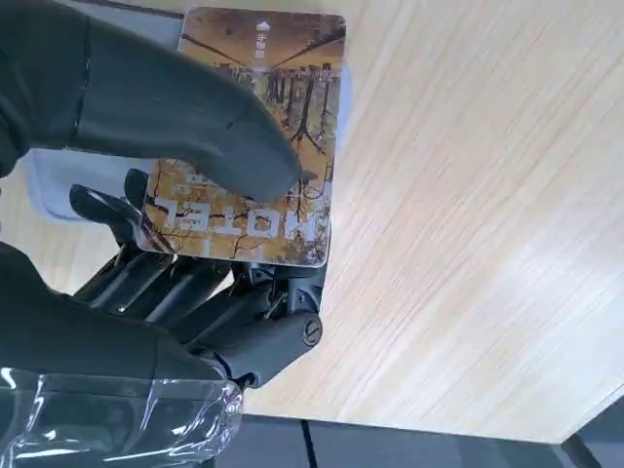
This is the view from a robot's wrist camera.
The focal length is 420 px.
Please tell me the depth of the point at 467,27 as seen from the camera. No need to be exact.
It's roughly 0.19 m from the lens.

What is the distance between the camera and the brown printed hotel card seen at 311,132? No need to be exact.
I'd estimate 0.12 m.

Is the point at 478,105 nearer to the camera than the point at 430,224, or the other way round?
Should be the point at 478,105.

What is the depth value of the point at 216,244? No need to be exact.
Its depth is about 0.12 m.

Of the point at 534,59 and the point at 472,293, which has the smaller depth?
The point at 534,59 is the nearer one.

